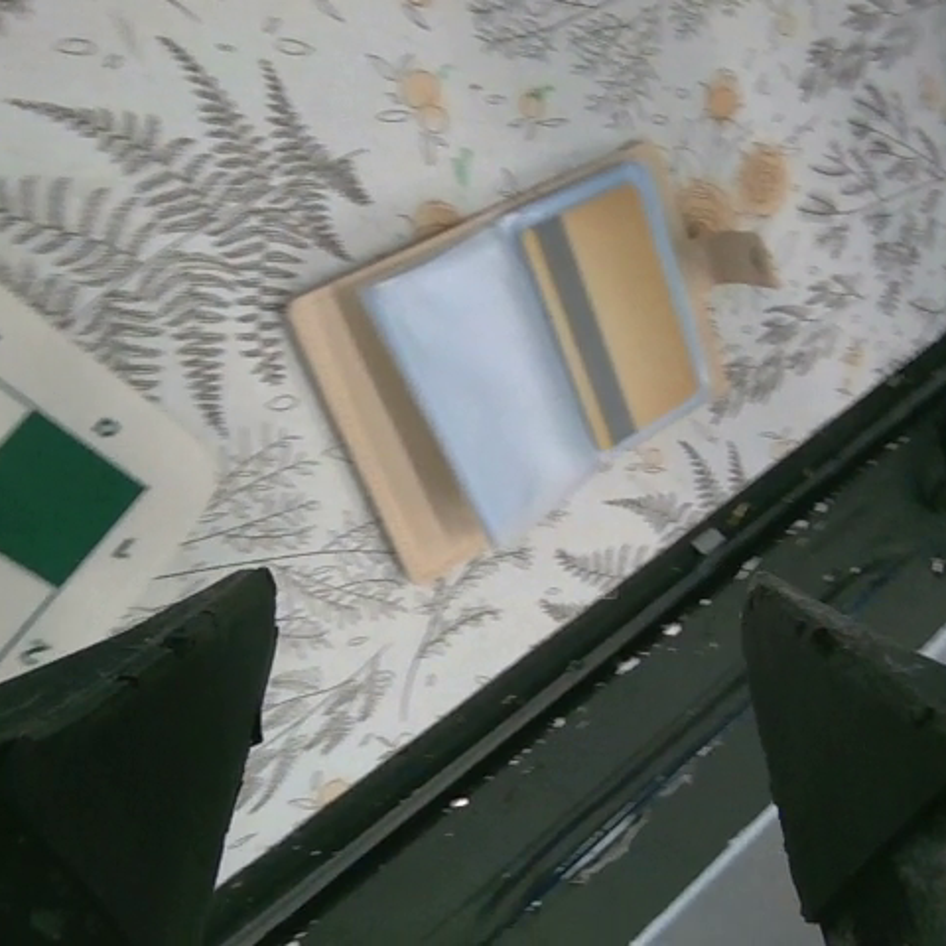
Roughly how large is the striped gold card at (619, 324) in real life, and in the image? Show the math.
Physical size ≈ 8.5 cm
Edge pixels: (575, 206), (656, 420)
Size in the image = sqrt((656 - 575)^2 + (420 - 206)^2) = 229 px
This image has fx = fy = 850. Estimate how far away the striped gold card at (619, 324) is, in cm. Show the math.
Depth = focal length * physical size / size in the image = 850 * 8.5 / 229 = 31.6 cm
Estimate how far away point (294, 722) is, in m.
0.279
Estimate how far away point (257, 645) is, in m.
0.138
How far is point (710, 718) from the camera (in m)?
0.380
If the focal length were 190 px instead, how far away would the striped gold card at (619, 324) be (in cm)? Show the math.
Depth = focal length * physical size / size in the image = 190 * 8.5 / 229 = 7.1 cm
